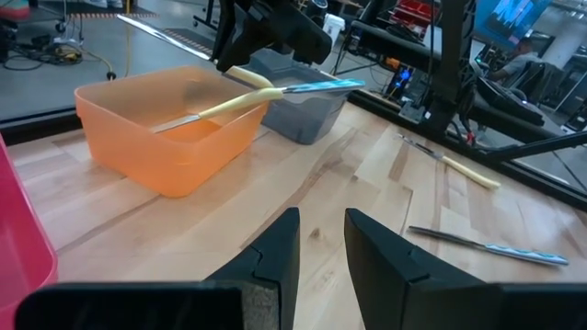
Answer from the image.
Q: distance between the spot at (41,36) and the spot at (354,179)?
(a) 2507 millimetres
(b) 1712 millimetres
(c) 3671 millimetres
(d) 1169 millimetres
c
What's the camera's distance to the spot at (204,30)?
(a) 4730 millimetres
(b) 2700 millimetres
a
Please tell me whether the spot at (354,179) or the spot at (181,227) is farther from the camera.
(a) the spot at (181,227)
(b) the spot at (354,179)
b
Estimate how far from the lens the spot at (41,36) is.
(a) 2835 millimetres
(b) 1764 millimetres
a
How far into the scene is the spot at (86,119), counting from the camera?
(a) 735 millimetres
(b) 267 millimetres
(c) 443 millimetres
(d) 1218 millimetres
b
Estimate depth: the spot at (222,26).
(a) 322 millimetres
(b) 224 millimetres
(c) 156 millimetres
a
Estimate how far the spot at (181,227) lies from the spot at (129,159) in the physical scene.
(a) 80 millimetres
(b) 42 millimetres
a
